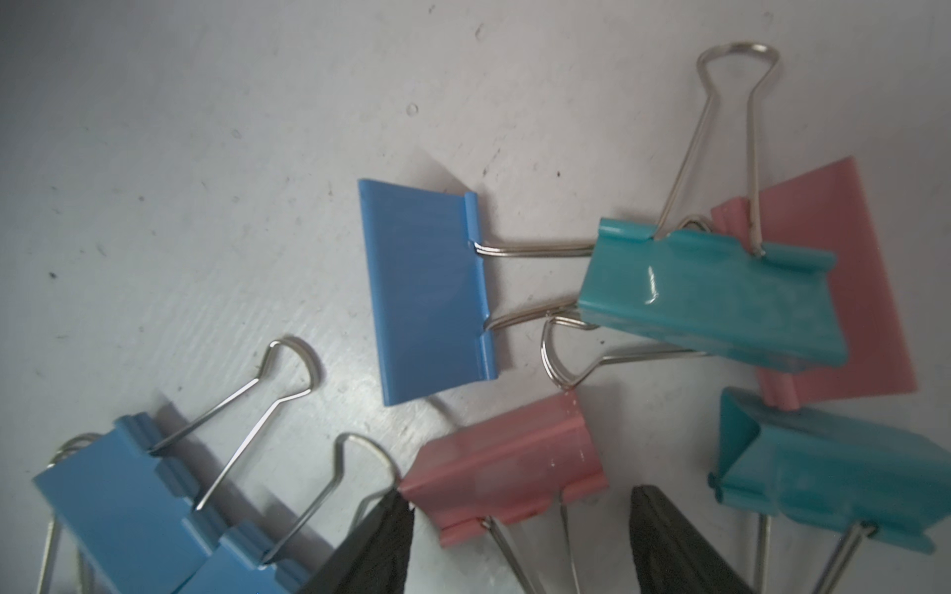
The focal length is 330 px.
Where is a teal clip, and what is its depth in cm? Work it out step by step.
Location: (824, 478)
Opposite edges: (818, 527), (845, 417)
Span in the image = √((845 − 818)² + (527 − 417)²) = 113 px
Physical span ≈ 2.7 cm
Distance = focal length × physical span / span in the image = 330 × 2.7 / 113 = 7.9 cm
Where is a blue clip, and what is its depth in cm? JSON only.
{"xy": [427, 288], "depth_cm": 8.6}
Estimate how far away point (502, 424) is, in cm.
9.2
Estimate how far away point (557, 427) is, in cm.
8.2
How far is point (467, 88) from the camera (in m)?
0.10
